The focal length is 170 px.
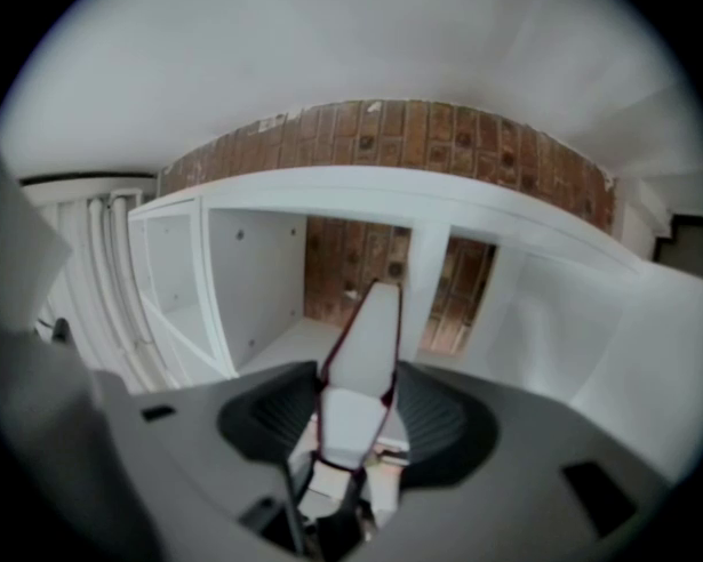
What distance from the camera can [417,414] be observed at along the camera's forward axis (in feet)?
0.232

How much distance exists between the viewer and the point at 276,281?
12.00 inches

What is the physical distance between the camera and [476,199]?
3.34 inches

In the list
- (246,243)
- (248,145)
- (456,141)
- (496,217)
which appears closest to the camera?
(496,217)

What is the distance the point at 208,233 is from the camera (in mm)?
164

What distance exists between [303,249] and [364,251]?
0.151m

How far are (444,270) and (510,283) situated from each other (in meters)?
0.152

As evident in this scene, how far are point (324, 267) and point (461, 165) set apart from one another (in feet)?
1.421

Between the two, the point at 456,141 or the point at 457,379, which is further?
the point at 456,141

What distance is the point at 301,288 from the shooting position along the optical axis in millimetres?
397

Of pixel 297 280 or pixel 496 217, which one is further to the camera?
pixel 297 280

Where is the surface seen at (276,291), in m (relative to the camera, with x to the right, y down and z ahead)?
(-0.143, 0.021, 0.310)

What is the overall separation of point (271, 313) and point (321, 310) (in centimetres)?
22.2

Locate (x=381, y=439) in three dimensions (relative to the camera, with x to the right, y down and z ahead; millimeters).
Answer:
(38, 205, 173)

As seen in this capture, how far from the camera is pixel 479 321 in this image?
0.309 m

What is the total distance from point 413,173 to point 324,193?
6.1 cm

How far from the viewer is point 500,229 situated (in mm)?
86

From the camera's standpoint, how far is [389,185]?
0.323 ft

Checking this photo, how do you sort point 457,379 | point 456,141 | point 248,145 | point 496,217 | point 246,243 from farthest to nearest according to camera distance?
point 248,145 > point 456,141 > point 246,243 > point 496,217 > point 457,379

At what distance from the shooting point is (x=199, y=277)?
0.611 feet

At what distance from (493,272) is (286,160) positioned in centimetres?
59.5

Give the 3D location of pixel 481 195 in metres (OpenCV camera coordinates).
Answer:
(0.079, -0.052, 0.083)

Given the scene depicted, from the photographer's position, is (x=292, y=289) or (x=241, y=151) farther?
(x=241, y=151)
